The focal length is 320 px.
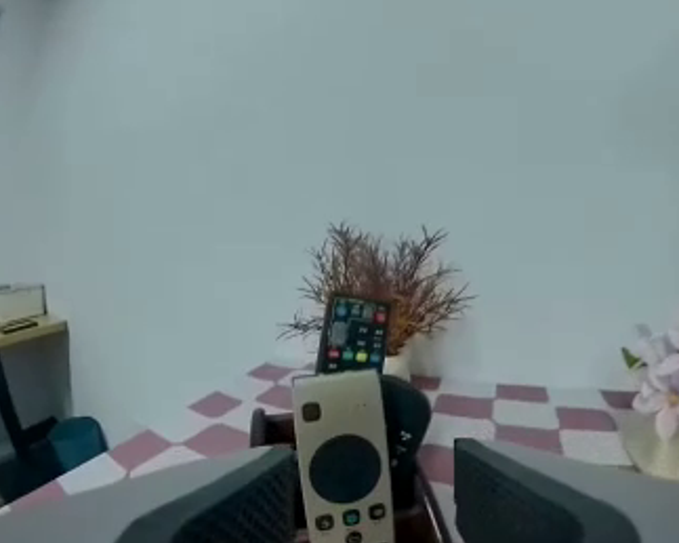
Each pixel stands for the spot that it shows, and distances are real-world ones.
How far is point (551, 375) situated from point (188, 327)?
2.640 feet

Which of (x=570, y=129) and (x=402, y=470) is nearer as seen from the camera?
(x=402, y=470)

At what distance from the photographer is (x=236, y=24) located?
0.632 m

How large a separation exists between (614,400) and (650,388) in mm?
229

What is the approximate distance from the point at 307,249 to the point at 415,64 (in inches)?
14.90

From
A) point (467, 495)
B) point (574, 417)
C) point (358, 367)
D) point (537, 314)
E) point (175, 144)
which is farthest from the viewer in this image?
point (175, 144)

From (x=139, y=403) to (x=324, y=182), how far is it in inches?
37.48

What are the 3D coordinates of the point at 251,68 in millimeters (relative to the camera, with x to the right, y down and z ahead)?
(-195, -431, 620)

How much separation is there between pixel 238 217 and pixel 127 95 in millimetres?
613

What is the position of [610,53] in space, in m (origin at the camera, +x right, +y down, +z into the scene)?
(0.415, -0.361, 0.346)

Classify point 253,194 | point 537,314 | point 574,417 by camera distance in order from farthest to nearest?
point 253,194 → point 537,314 → point 574,417

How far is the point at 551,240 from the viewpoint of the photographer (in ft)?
1.379

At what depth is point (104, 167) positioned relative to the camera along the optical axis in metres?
0.886

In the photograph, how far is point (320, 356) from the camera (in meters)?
0.216

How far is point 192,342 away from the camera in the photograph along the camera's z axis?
0.771 meters

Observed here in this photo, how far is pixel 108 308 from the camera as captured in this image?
942 mm

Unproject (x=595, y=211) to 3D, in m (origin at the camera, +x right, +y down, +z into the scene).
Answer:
(0.382, -0.098, 0.387)

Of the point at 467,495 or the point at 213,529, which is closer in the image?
the point at 213,529

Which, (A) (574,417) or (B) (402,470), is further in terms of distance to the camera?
(A) (574,417)

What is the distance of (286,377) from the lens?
0.554 meters

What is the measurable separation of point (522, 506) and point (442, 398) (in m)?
0.434

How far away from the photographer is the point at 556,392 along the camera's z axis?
41.8 centimetres

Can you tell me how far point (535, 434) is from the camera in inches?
12.86
